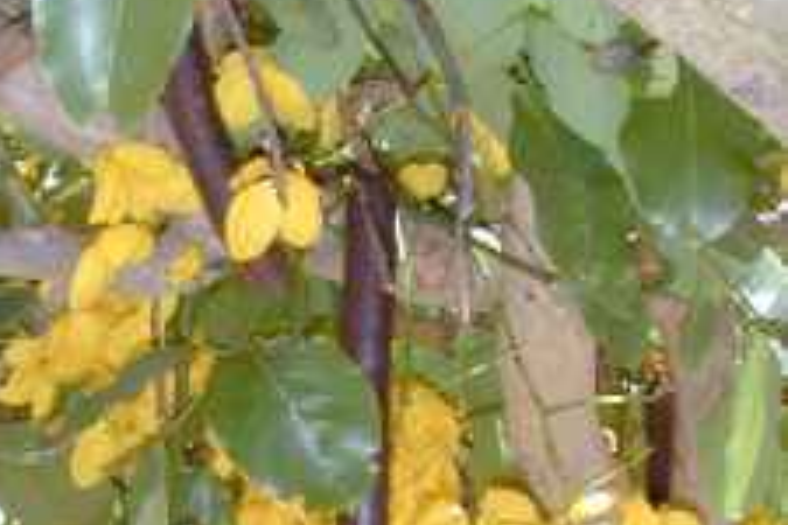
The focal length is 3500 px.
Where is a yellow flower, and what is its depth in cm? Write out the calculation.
Location: (141, 187)
Opposite edges: (96, 183), (197, 194)
Size in the image = sqrt((197 - 96)^2 + (194 - 183)^2) = 102 px
True size ≈ 4.6 cm
Depth = focal length * true size / size in the image = 3500 * 4.6 / 102 = 157.8 cm
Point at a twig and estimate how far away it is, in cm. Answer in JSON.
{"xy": [460, 134], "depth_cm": 150.9}
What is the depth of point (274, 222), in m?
1.448
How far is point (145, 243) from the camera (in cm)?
158.9
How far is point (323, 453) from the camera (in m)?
1.472
